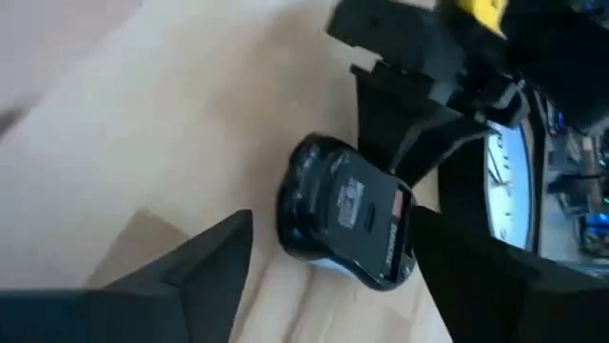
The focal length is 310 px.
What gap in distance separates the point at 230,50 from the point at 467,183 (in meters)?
0.24

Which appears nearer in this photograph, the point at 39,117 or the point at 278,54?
the point at 39,117

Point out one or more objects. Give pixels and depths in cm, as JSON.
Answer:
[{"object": "mouse", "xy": [347, 214], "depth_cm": 14.4}]

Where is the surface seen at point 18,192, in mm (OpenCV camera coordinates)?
(-72, 5, 76)

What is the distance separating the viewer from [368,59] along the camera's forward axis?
8.20 inches

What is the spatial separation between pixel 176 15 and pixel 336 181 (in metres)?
0.09

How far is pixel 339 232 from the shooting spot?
0.457 ft

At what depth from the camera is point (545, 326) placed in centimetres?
5.3

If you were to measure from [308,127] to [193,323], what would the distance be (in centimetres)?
11.5

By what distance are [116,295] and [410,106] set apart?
0.503ft

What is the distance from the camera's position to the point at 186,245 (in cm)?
7.4

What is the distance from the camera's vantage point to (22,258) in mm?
76

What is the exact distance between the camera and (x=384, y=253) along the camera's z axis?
0.15 meters

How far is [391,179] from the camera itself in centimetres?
16.6

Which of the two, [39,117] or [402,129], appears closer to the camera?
[39,117]

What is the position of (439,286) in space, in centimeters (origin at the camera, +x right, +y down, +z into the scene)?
(3.8, 3.2, 8.6)

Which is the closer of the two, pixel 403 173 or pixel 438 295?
pixel 438 295

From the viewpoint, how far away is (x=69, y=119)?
8.5cm
